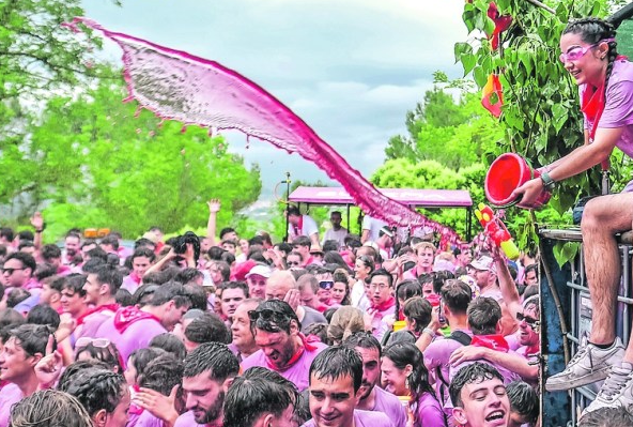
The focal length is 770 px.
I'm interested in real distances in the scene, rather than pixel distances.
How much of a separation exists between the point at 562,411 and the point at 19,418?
3079 mm

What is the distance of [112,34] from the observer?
3020 mm

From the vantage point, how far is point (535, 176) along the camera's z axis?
4.10 metres

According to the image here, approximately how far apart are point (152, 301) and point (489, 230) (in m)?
3.10

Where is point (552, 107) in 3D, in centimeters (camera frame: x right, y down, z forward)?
(150, -67, 499)

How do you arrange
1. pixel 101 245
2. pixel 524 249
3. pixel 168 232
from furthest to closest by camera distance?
pixel 168 232 → pixel 101 245 → pixel 524 249

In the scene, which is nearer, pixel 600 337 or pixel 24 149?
pixel 600 337

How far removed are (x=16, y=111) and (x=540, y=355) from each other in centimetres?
1957

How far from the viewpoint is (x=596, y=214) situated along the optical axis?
3.58 m

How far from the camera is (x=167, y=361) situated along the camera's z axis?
4.75 m

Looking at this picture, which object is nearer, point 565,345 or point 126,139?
point 565,345

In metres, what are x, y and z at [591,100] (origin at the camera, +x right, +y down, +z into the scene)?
(1.41, -0.58, 4.02)

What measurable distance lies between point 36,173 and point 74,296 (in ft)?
50.4

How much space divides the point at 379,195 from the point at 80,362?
6.90 ft

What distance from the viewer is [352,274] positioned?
11646 millimetres

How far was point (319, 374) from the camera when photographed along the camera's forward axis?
3.98 metres

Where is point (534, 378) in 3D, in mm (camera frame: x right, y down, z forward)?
(1464, 1109, 5211)

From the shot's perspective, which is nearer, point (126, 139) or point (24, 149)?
point (24, 149)

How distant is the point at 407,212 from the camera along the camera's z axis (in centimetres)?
358

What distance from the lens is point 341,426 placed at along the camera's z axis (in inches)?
154

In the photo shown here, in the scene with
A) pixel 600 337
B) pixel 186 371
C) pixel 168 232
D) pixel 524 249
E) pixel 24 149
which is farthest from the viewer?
pixel 168 232

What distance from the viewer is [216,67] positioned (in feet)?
10.1

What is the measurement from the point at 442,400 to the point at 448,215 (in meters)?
22.0
